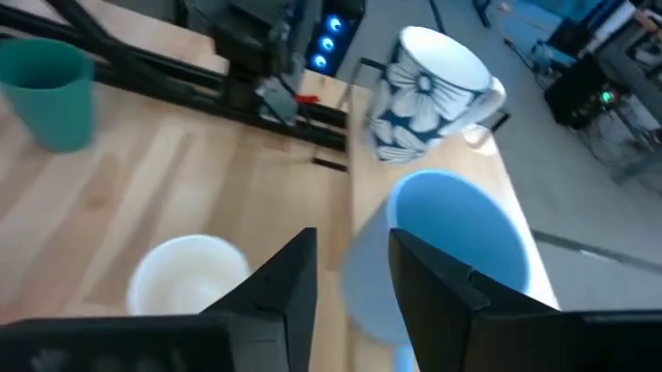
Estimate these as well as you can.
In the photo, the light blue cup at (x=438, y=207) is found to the right of the gripper.
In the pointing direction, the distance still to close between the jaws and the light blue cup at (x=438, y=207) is 8.1 cm.
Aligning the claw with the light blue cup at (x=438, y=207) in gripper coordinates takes 5.2 cm to the right and 2.6 cm down.
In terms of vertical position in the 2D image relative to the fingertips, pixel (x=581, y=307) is further down.
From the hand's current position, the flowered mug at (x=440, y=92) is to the right.
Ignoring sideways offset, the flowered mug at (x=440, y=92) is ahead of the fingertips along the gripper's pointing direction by 16.1 cm.
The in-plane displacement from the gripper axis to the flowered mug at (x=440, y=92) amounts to 7.1 cm to the right and 3.1 cm up.
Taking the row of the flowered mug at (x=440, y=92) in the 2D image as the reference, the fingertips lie below it.
